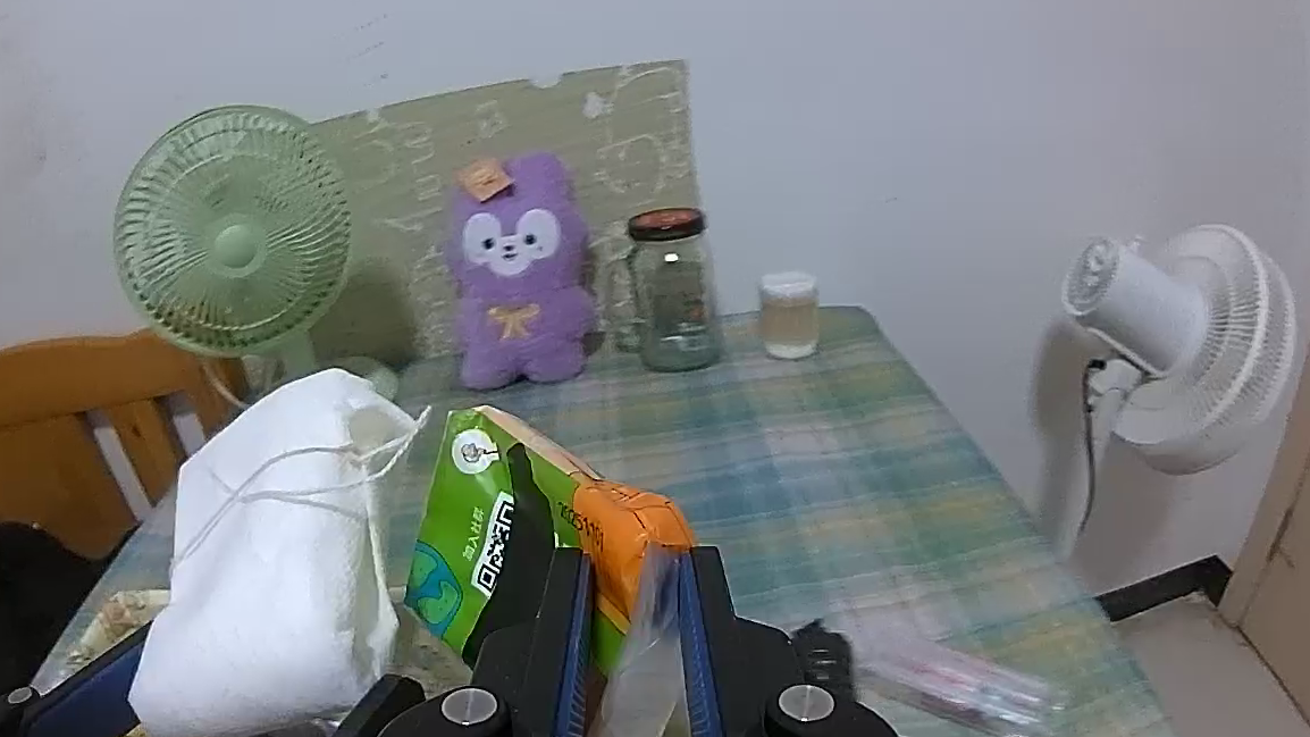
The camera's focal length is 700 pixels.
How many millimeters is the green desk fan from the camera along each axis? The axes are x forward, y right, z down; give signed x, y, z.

(480, -319, -140)

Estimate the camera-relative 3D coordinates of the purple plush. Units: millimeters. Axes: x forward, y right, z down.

(633, -102, -138)

